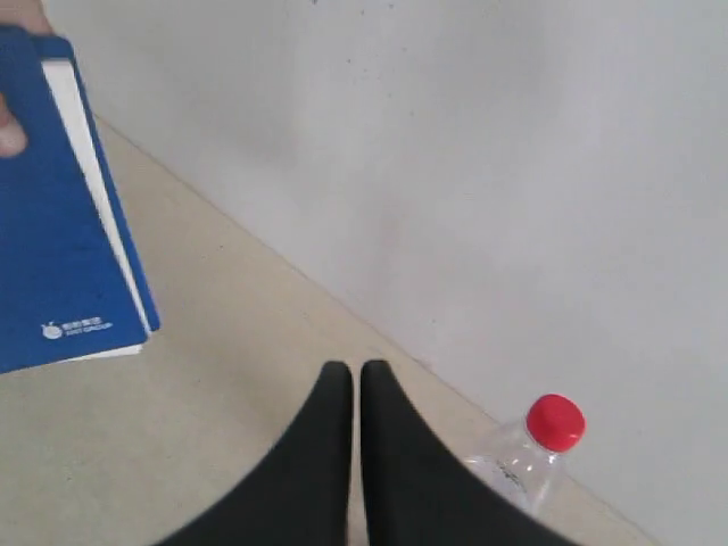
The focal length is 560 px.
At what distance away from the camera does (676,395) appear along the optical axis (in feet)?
1.620

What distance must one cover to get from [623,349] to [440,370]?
21.3cm

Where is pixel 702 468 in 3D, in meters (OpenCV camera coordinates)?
(0.303, 0.196, 0.504)

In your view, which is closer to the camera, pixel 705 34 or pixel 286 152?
pixel 705 34

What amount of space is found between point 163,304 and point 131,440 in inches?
7.01

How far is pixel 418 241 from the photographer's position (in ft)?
1.990

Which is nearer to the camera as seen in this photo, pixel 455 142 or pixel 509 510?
pixel 509 510

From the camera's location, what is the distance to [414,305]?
0.645 m

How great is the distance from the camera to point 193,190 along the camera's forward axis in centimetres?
83.7

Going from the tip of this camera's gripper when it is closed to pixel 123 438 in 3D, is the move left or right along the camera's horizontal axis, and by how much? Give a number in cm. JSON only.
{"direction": "left", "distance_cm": 21.2}

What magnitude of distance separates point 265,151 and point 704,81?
47.5 centimetres

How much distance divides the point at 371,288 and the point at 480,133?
0.806 ft

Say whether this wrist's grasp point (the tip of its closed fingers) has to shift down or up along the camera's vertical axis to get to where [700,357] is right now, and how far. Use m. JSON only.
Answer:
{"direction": "down", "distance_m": 0.058}

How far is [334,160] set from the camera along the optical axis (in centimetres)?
63.7

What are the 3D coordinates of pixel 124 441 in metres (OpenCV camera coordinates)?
(-0.210, 0.171, 0.500)

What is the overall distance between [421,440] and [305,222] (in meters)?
0.631

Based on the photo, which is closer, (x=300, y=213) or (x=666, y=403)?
(x=666, y=403)

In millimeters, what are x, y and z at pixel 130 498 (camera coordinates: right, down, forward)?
(-190, 204, 463)

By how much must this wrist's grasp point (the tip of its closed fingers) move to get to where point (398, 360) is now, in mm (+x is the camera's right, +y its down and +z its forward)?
(44, 102, 554)

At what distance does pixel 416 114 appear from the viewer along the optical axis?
54.7 centimetres

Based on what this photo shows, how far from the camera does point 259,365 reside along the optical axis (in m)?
0.609

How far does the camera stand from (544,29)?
446 mm

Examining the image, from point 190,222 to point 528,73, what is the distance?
0.500m

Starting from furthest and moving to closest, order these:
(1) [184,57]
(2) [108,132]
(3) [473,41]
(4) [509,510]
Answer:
(2) [108,132]
(1) [184,57]
(3) [473,41]
(4) [509,510]

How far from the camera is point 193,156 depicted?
0.800 metres

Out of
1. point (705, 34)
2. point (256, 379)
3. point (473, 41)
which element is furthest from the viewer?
point (256, 379)

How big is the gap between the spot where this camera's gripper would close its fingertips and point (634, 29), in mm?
396
